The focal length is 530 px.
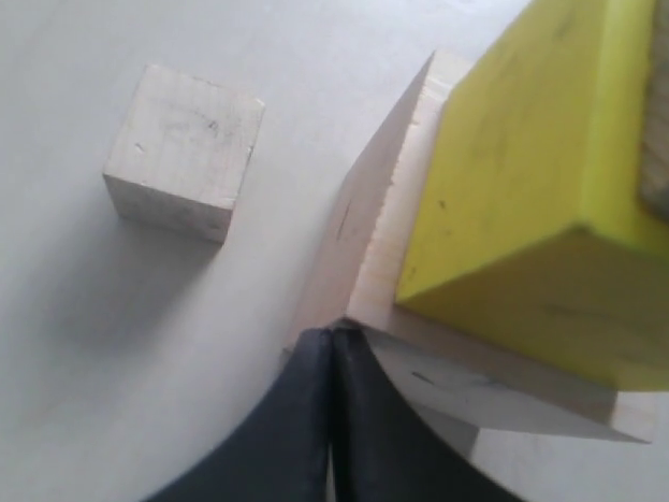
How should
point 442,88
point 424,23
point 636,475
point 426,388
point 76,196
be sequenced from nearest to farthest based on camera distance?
point 442,88 → point 426,388 → point 76,196 → point 636,475 → point 424,23

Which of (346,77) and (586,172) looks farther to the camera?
(346,77)

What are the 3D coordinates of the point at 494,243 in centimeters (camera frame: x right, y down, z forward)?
(2.4, -0.1, 8.1)

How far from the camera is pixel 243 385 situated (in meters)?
0.181

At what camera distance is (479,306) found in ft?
0.327

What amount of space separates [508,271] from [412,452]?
0.030 metres

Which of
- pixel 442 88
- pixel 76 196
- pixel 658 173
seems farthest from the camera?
pixel 76 196

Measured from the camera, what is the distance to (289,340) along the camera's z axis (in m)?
0.181

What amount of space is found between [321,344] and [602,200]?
60 mm

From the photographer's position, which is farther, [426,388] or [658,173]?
[426,388]

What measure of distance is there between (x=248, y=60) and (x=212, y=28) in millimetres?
20

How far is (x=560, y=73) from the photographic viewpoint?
0.263 ft

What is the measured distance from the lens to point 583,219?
0.064 m

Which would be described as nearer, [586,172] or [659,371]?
[586,172]

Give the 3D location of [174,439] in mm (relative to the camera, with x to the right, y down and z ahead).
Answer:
(-51, 59, 172)

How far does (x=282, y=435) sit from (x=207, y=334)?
113mm

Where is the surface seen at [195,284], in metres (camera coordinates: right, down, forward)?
(-0.049, 0.012, 0.186)

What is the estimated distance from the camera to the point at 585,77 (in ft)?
0.239

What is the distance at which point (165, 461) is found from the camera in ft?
0.556

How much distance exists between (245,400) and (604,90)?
147 millimetres

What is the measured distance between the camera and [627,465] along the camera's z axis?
0.697ft

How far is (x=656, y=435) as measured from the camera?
0.720 feet
